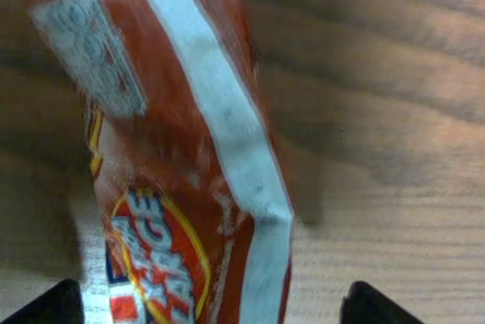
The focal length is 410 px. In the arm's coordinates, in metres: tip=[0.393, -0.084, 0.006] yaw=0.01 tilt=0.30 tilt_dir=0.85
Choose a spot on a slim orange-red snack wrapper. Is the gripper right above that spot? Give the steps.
Slim orange-red snack wrapper: pixel (202, 322)
Where the gripper would land: (207, 306)
Gap right in the picture ≈ -0.003 m
Gap up in the picture ≈ 0.003 m
Picture right, in the arm's axes = (cos(yaw), sin(yaw)) = (cos(0.01), sin(0.01)) = (1.000, 0.010)
Picture up, in the arm's axes = (-sin(yaw), cos(yaw)) = (-0.010, 1.000)
Move = gap right * picture right + gap up * picture up = -0.003 * (1.000, 0.010) + 0.003 * (-0.010, 1.000) = (-0.003, 0.003) m
New position = tip + move = (0.393, -0.084) + (-0.003, 0.003) = (0.390, -0.081) m
Distance to move = sqrt((-0.003)^2 + 0.003^2) = 0.004 m
Lined up (within 0.02 m)? 0.004 < 0.02, so yes
